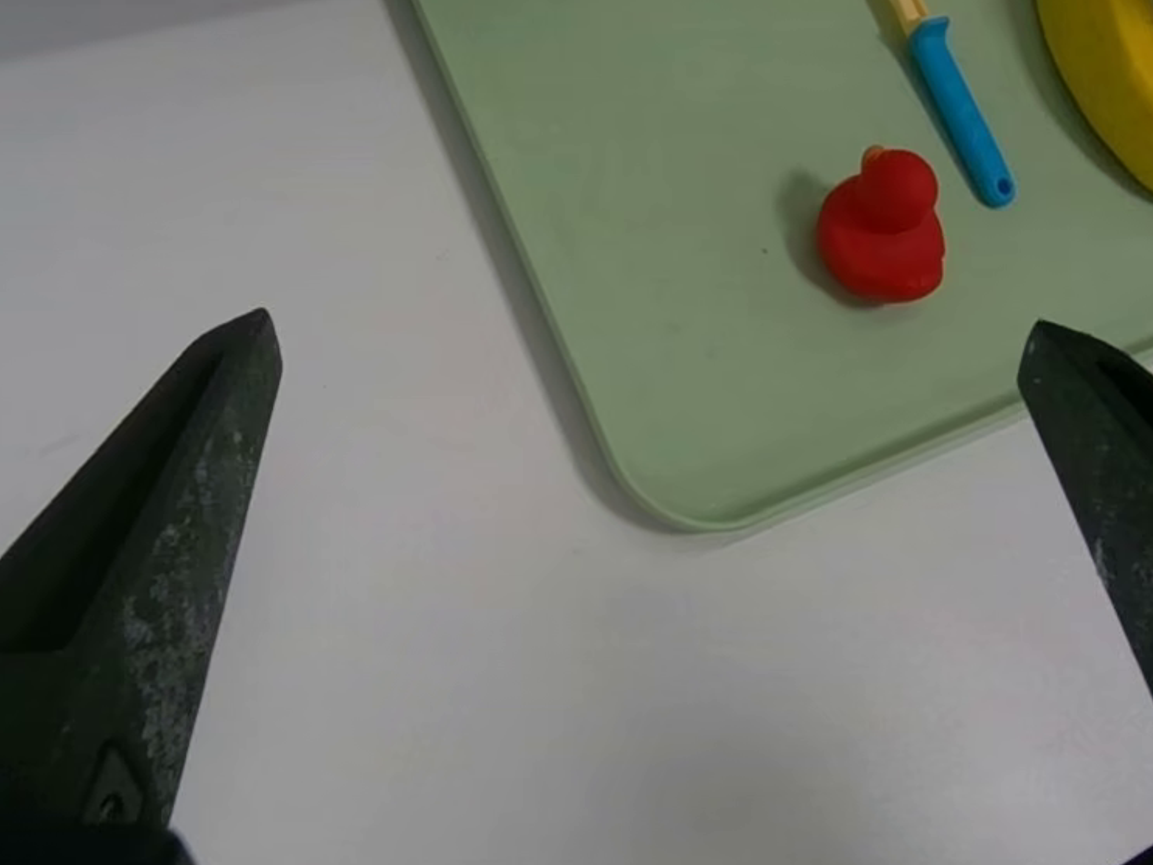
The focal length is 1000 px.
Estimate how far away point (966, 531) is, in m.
0.340
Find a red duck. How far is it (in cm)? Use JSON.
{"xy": [877, 215], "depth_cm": 33.7}
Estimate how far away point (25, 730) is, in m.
0.067
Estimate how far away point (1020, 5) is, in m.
0.427
